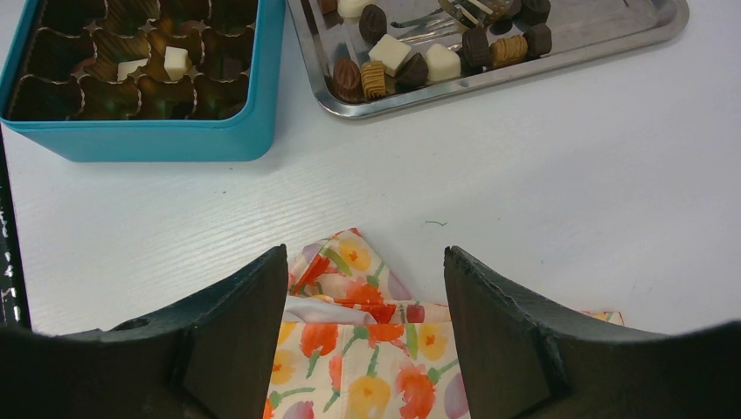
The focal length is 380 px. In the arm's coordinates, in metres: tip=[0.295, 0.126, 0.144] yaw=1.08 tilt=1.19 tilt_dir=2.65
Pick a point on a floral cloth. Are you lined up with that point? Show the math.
Floral cloth: at (356, 371)
Spot straight below the gripper: (364, 287)
Gap right in the picture: about -0.005 m
Gap up in the picture: about -0.055 m
Picture right, in the arm's axes = (cos(yaw), sin(yaw)) = (cos(1.08), sin(1.08)) = (0.471, 0.882)
Picture up, in the arm's axes = (-sin(yaw), cos(yaw)) = (-0.882, 0.471)
Move = gap right * picture right + gap up * picture up = -0.005 * (0.471, 0.882) + (-0.055) * (-0.882, 0.471) = (0.046, -0.030) m
New position = tip + move = (0.295, 0.126) + (0.046, -0.030) = (0.341, 0.096) m
Distance to move = sqrt(0.046^2 + (-0.030)^2) = 0.055 m
Lined up (within 0.02 m)? 0.055 >= 0.02, so no
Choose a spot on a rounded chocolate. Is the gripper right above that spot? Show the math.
Rounded chocolate: at (371, 24)
Spot straight below the gripper: (364, 287)
Gap right in the picture: about 0.005 m
Gap up in the picture: about 0.230 m
Picture right, in the arm's axes = (cos(yaw), sin(yaw)) = (cos(1.08), sin(1.08)) = (0.471, 0.882)
Picture up, in the arm's axes = (-sin(yaw), cos(yaw)) = (-0.882, 0.471)
Move = gap right * picture right + gap up * picture up = 0.005 * (0.471, 0.882) + 0.230 * (-0.882, 0.471) = (-0.201, 0.113) m
New position = tip + move = (0.295, 0.126) + (-0.201, 0.113) = (0.094, 0.239) m
Distance to move = sqrt((-0.201)^2 + 0.113^2) = 0.231 m
Lined up (within 0.02 m)? 0.231 >= 0.02, so no
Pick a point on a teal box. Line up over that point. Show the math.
Teal box: at (232, 139)
Spot straight below the gripper: (364, 287)
Gap right in the picture: about -0.096 m
Gap up in the picture: about 0.104 m
Picture right, in the arm's axes = (cos(yaw), sin(yaw)) = (cos(1.08), sin(1.08)) = (0.471, 0.882)
Picture up, in the arm's axes = (-sin(yaw), cos(yaw)) = (-0.882, 0.471)
Move = gap right * picture right + gap up * picture up = -0.096 * (0.471, 0.882) + 0.104 * (-0.882, 0.471) = (-0.137, -0.036) m
New position = tip + move = (0.295, 0.126) + (-0.137, -0.036) = (0.158, 0.090) m
Distance to move = sqrt((-0.137)^2 + (-0.036)^2) = 0.142 m
Already lined up (within 0.02 m)? 0.142 >= 0.02, so no
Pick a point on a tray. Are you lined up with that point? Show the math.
Tray: at (600, 28)
Spot straight below the gripper: (364, 287)
Gap right in the picture: about 0.217 m
Gap up in the picture: about 0.236 m
Picture right, in the arm's axes = (cos(yaw), sin(yaw)) = (cos(1.08), sin(1.08)) = (0.471, 0.882)
Picture up, in the arm's axes = (-sin(yaw), cos(yaw)) = (-0.882, 0.471)
Move = gap right * picture right + gap up * picture up = 0.217 * (0.471, 0.882) + 0.236 * (-0.882, 0.471) = (-0.106, 0.303) m
New position = tip + move = (0.295, 0.126) + (-0.106, 0.303) = (0.189, 0.429) m
Distance to move = sqrt((-0.106)^2 + 0.303^2) = 0.321 m
Lined up (within 0.02 m)? 0.321 >= 0.02, so no
